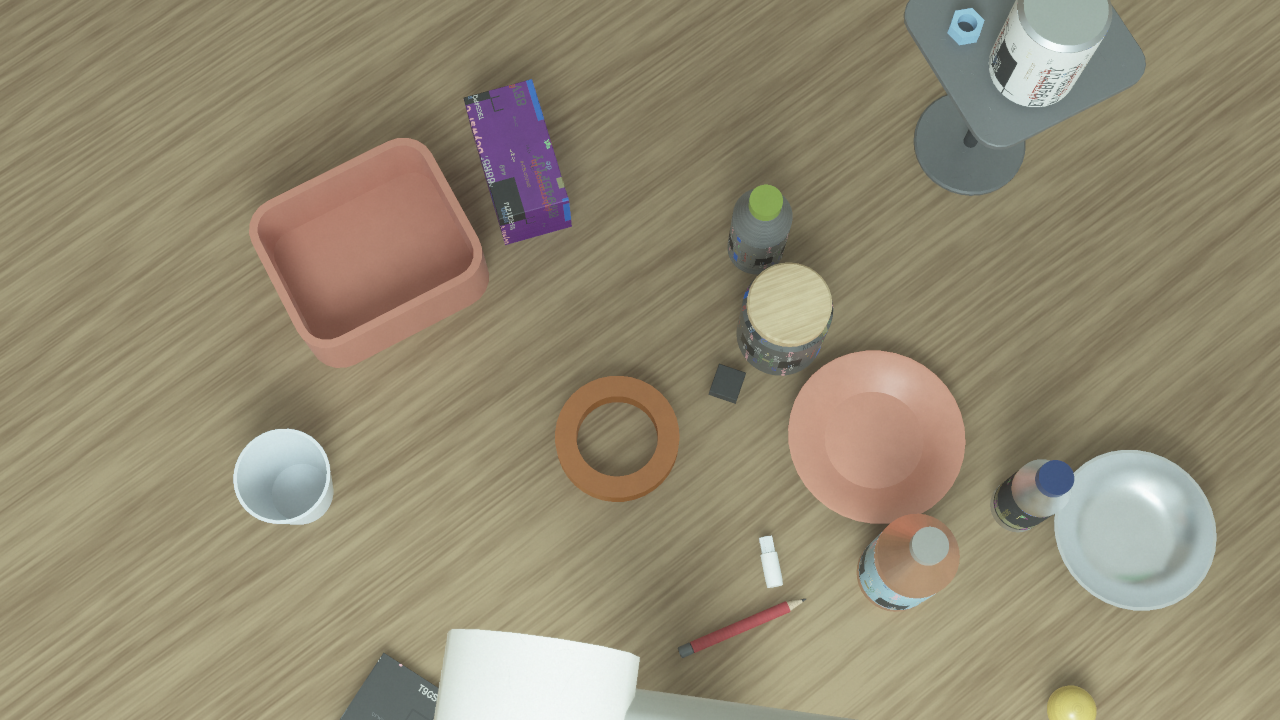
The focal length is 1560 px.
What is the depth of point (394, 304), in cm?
150.1
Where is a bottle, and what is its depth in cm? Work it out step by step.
Location: (1032, 494)
Endpoints: (1017, 471), (1048, 517)
Size in pixels = sqrt((1048 - 1017)^2 + (517 - 471)^2) = 55 px
True size ≈ 4.8 cm
Distance from the camera = focal length * true size / size in pixels = 1560 * 4.8 / 55 = 136.1 cm
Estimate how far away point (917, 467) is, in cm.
146.0
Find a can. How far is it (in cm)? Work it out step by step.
Location: (1046, 48)
Endpoints: (1005, 23), (1086, 63)
Size in pixels = sqrt((1086 - 1005)^2 + (63 - 23)^2) = 90 px
True size ≈ 7.0 cm
Distance from the camera = focal length * true size / size in pixels = 1560 * 7.0 / 90 = 121.3 cm
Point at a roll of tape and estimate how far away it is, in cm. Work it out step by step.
Location: (600, 397)
Endpoints: (617, 376), (617, 501)
Size in pixels = 501 - 376 = 125 px
True size ≈ 11.7 cm
Distance from the camera = focal length * true size / size in pixels = 1560 * 11.7 / 125 = 146.0 cm
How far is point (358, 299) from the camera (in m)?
1.502
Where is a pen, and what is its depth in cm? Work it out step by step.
Location: (738, 627)
Endpoints: (679, 653), (805, 599)
Size in pixels = sqrt((805 - 679)^2 + (653 - 599)^2) = 137 px
True size ≈ 12.5 cm
Distance from the camera = focal length * true size / size in pixels = 1560 * 12.5 / 137 = 142.3 cm
